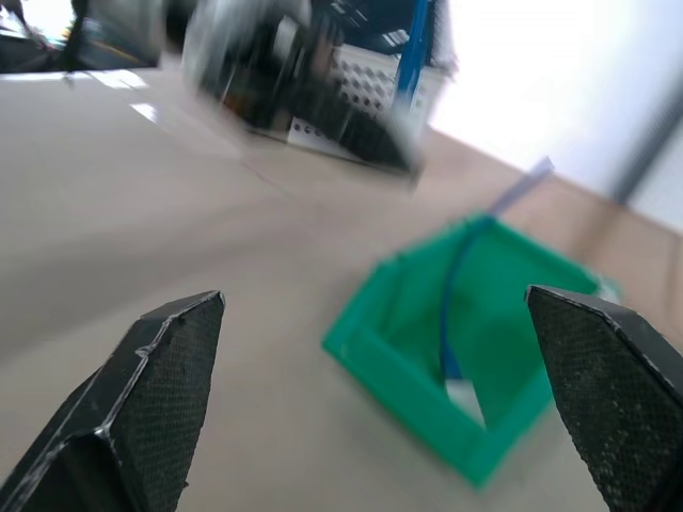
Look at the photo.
[INFO] lens-to-spot at pixel 531,245 distance: 31.5 centimetres.
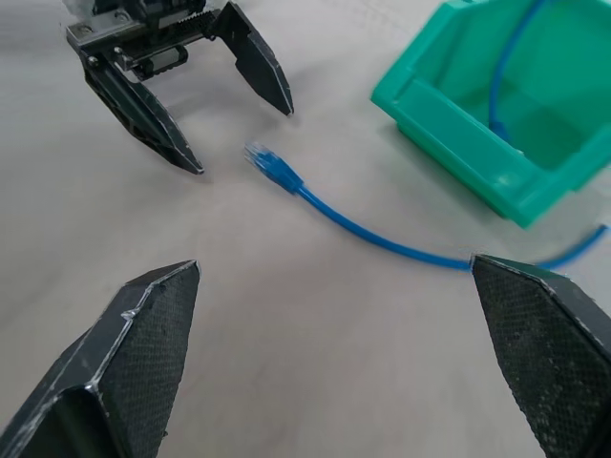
[INFO] lens-to-spot at pixel 261,227 distance: 19.4 centimetres.
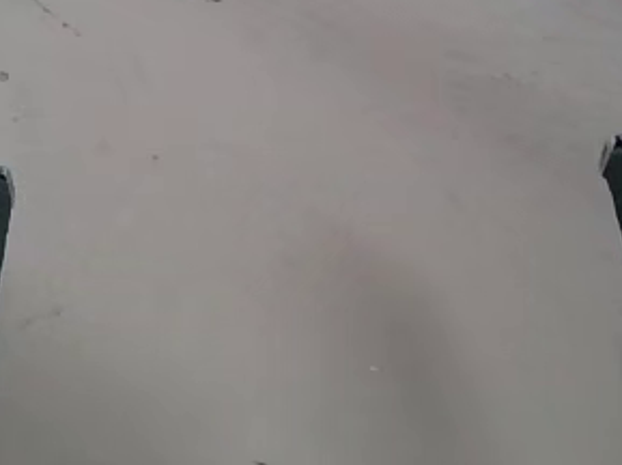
[INFO] lens-to-spot at pixel 134,65 distance: 16.2 centimetres.
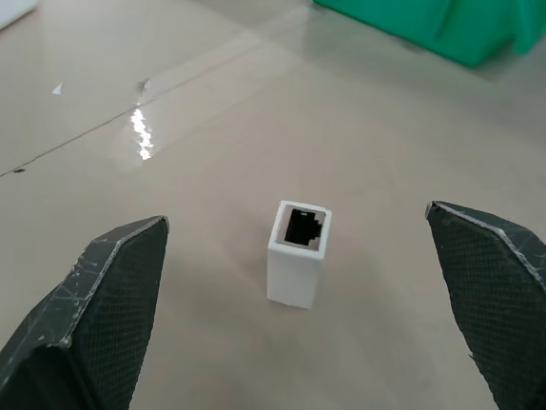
[INFO] lens-to-spot at pixel 171,107 distance: 20.1 centimetres.
